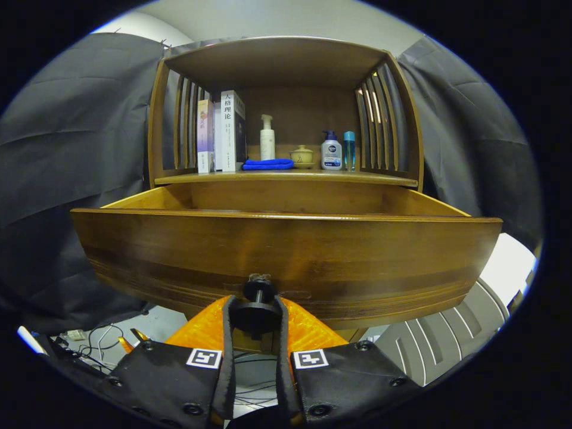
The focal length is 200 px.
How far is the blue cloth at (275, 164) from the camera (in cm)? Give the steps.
Physical span ≈ 13.1 cm
Opposite edges: (243, 164), (293, 164)
Span in pixels = 293 − 243 = 50 px
Depth = focal length × physical span / span in pixels = 200 × 13.1 / 50 = 52.4 cm
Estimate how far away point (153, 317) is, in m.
0.79
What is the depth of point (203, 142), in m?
0.45
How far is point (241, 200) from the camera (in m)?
0.44
